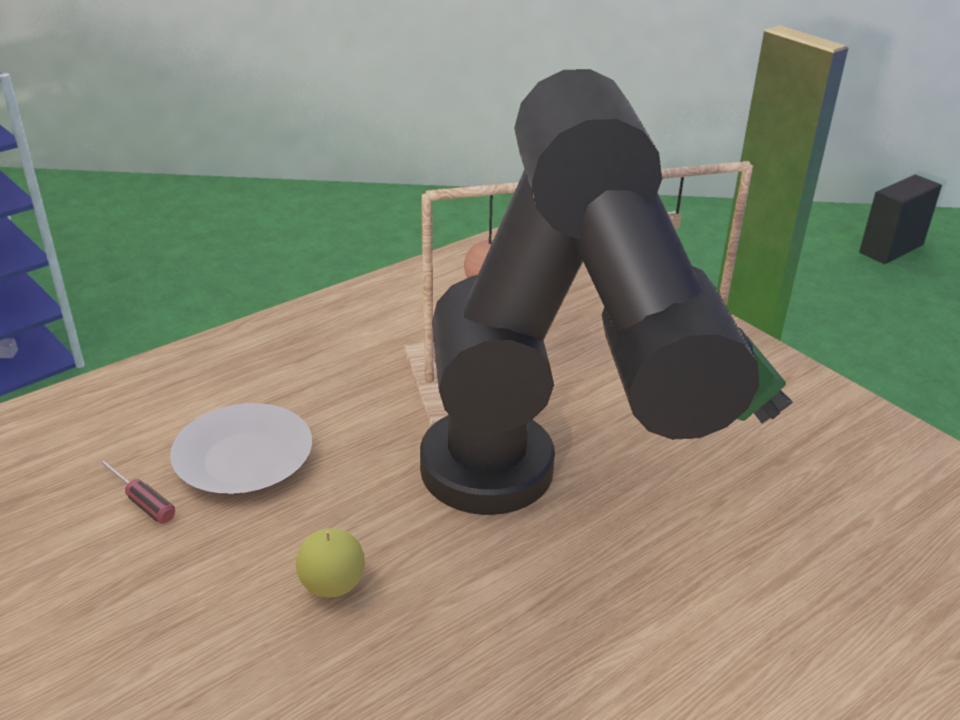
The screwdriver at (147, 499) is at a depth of 39.0 in.
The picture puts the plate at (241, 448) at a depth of 42.6 in.
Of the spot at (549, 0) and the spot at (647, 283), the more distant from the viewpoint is the spot at (549, 0).
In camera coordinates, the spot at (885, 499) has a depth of 41.0 in.
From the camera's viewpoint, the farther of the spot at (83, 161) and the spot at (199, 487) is the spot at (83, 161).
